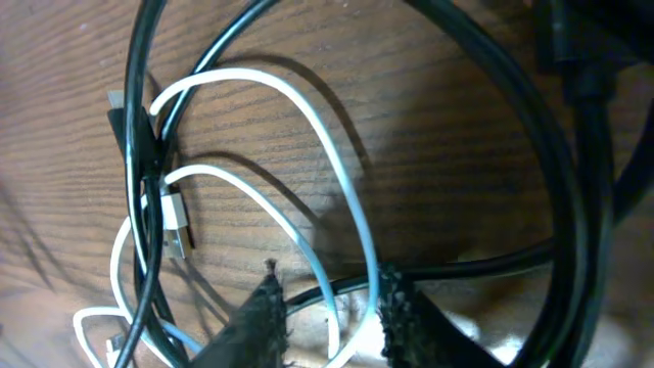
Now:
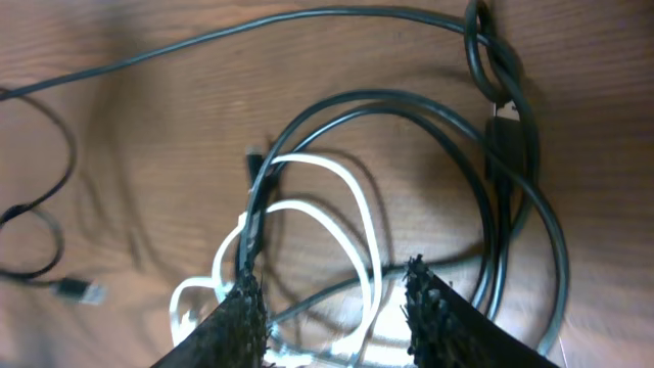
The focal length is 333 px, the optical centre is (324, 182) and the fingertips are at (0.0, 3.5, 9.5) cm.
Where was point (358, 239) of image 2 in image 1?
[310, 218]
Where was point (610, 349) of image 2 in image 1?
out of view
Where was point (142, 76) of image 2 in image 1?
out of view
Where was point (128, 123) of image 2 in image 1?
out of view
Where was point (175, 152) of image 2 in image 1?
[31, 124]
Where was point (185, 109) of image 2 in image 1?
[21, 56]
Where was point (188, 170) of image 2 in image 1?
[54, 146]
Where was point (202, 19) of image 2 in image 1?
out of view
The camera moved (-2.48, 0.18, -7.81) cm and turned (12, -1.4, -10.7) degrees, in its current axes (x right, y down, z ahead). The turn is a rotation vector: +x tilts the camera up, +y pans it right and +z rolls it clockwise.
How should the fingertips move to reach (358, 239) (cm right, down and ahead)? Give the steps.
Match in image 1: (310, 218)
Lens distortion: small
Without the rotation = (310, 218) rotated by (-12, 1.4, 10.7) degrees = (304, 288)
Disparity in x = 304 - 358 = -54 px
Pixels from centre = 304 - 324 = -20 px
Depth = (focal length · move right - pixels from centre · move ahead) / disparity = (333 · (-2.48) - (-20) · (-7.81)) / (-54) = (-825.84 - 156.2) / (-54) = -982.04 / (-54) = 18.2 cm
Right of the camera = (x - centre x) · depth / focal length = (358 - 324) · 18.2 / 333 = 1.9 cm
Down from the camera = (y - centre y) · depth / focal length = (239 - 182) · 18.2 / 333 = 3.1 cm
From the fingertips = (right, down, depth) - fingertips = (1.9, 3.1, 18.2) - (0.0, 3.5, 9.5) = (1.9, -0.4, 8.7) cm
Between the fingers? no
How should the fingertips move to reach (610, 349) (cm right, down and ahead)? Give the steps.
Match in image 1: out of view, so can't triangulate
Depth by eye ≈ 12.8 cm
Right of the camera = (x - centre x) · depth / focal length = (610 - 324) · 12.8 / 333 = 11.0 cm
Down from the camera = (y - centre y) · depth / focal length = (349 - 182) · 12.8 / 333 = 6.4 cm
From the fingertips = (right, down, depth) - fingertips = (11.0, 6.4, 12.8) - (0.0, 3.5, 9.5) = (11.0, 2.9, 3.3) cm
Between the fingers? no
